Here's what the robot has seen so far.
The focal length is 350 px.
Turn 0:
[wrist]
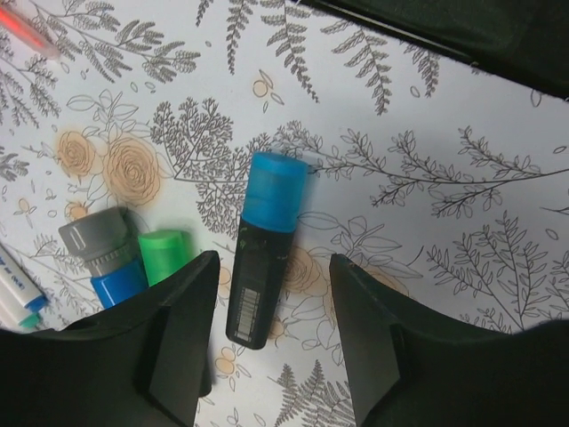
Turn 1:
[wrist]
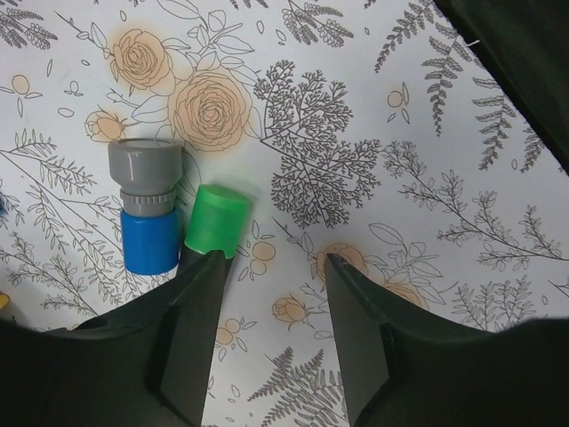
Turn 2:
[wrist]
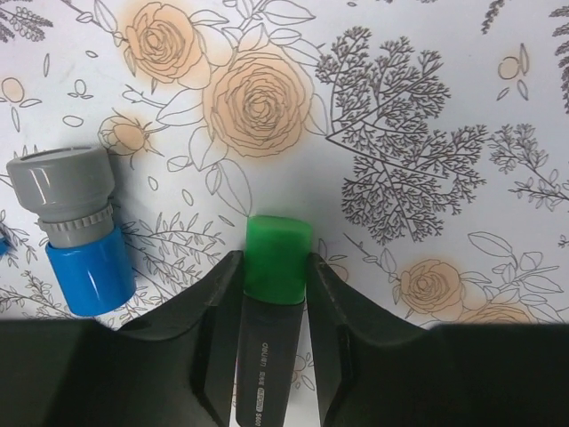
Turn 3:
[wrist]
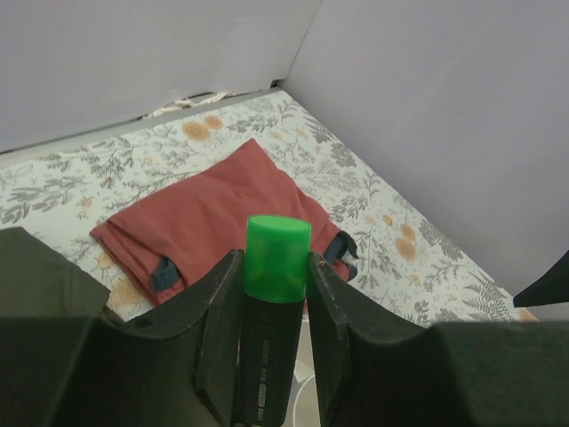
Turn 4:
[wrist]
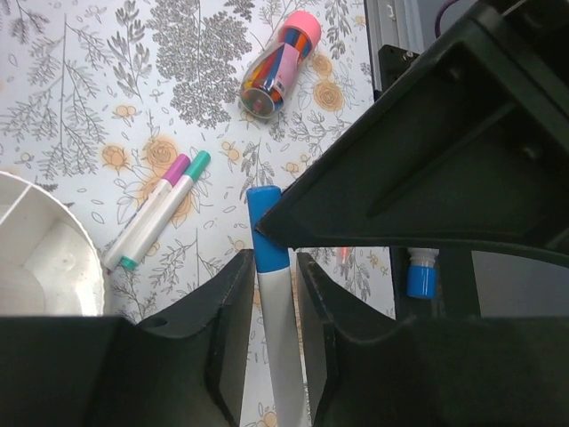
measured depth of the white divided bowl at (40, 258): 23.9 centimetres
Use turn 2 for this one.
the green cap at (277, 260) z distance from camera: 13.6 centimetres
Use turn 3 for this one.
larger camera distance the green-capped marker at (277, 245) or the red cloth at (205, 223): the red cloth
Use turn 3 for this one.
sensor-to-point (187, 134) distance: 48.1 centimetres
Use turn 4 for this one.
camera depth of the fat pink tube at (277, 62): 33.2 centimetres
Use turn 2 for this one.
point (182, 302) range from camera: 8.9 centimetres
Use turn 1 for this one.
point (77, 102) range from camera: 17.6 centimetres
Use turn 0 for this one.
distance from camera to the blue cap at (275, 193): 15.5 centimetres
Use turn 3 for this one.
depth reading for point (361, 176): 60.2 centimetres
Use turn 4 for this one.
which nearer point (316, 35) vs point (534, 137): point (534, 137)
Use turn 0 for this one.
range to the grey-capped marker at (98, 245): 18.5 centimetres
